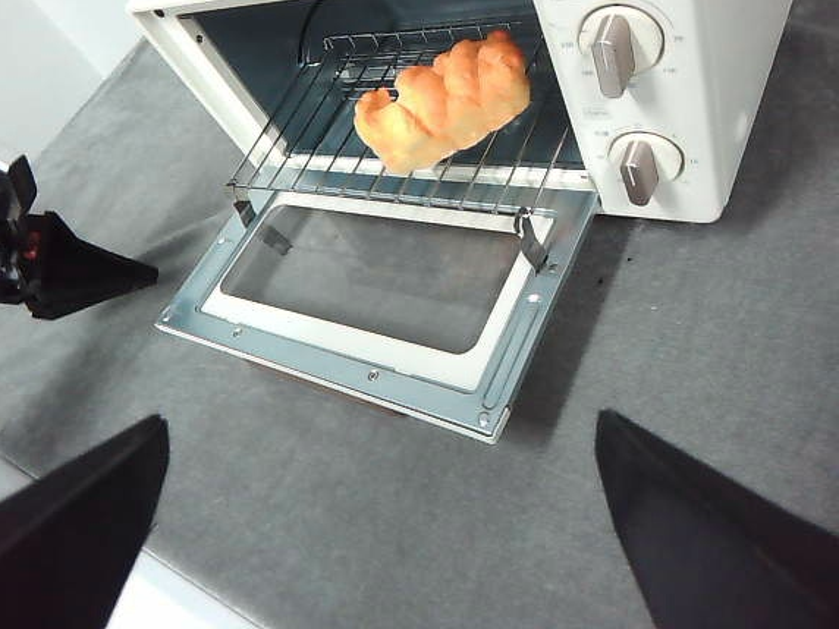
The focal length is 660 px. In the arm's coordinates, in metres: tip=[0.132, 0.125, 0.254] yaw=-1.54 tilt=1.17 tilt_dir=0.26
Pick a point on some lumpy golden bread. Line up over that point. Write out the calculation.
Lumpy golden bread: pixel (455, 100)
Where the gripper would land: below the picture
Offset right in the picture ≈ -0.013 m
Offset up in the picture ≈ 0.272 m
Picture right, in the arm's axes = (cos(yaw), sin(yaw)) = (cos(-1.54), sin(-1.54)) = (0.031, -1.000)
Picture up, in the arm's axes = (-sin(yaw), cos(yaw)) = (1.000, 0.031)
Move = offset right · picture right + offset up · picture up = -0.013 · (0.031, -1.000) + 0.272 · (1.000, 0.031) = (0.272, 0.021) m
Goal = tip + move = (0.132, 0.125) + (0.272, 0.021) = (0.404, 0.146) m
Distance to move = √(0.272² + 0.021²) = 0.273 m
Lined up already (within 0.02 m)? 0.273 ≥ 0.02, so no
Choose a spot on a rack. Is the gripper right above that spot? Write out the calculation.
Rack: pixel (308, 151)
Where the gripper would land: below the picture
Offset right in the picture ≈ -0.159 m
Offset up in the picture ≈ 0.381 m
Picture right, in the arm's axes = (cos(yaw), sin(yaw)) = (cos(-1.54), sin(-1.54)) = (0.031, -1.000)
Picture up, in the arm's axes = (-sin(yaw), cos(yaw)) = (1.000, 0.031)
Move = offset right · picture right + offset up · picture up = -0.159 · (0.031, -1.000) + 0.381 · (1.000, 0.031) = (0.376, 0.171) m
Goal = tip + move = (0.132, 0.125) + (0.376, 0.171) = (0.508, 0.296) m
Distance to move = √(0.376² + 0.171²) = 0.413 m
Lined up (within 0.02 m)? 0.413 ≥ 0.02, so no
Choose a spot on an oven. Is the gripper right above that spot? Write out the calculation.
Oven: pixel (380, 285)
Where the gripper would land: below the picture
Offset right in the picture ≈ -0.121 m
Offset up in the picture ≈ 0.262 m
Picture right, in the arm's axes = (cos(yaw), sin(yaw)) = (cos(-1.54), sin(-1.54)) = (0.031, -1.000)
Picture up, in the arm's axes = (-sin(yaw), cos(yaw)) = (1.000, 0.031)
Move = offset right · picture right + offset up · picture up = -0.121 · (0.031, -1.000) + 0.262 · (1.000, 0.031) = (0.258, 0.129) m
Goal = tip + move = (0.132, 0.125) + (0.258, 0.129) = (0.390, 0.254) m
Distance to move = √(0.258² + 0.129²) = 0.288 m
Lined up (within 0.02 m)? 0.288 ≥ 0.02, so no
